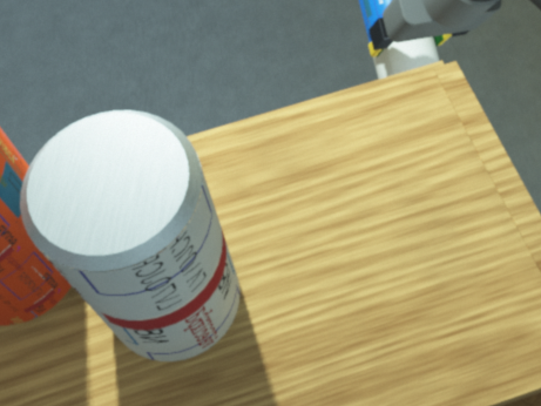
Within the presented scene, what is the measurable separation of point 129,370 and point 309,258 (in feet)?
0.341

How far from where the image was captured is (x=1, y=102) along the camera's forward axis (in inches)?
87.06

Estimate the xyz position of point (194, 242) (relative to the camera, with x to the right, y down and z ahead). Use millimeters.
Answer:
(-28, 14, 266)

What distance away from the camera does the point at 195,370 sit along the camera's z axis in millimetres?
349

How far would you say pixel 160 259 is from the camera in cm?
25.3

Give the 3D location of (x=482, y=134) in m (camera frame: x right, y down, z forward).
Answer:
(0.117, -0.038, 0.396)

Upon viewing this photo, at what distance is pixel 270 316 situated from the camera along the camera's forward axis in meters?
0.358

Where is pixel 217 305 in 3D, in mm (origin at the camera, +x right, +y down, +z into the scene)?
(-23, 46, 322)

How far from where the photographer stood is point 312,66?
7.151 feet

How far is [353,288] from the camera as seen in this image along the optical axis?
361 mm

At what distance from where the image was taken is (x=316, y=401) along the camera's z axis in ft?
1.106

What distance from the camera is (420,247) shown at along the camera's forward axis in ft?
1.210

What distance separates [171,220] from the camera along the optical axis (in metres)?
0.250
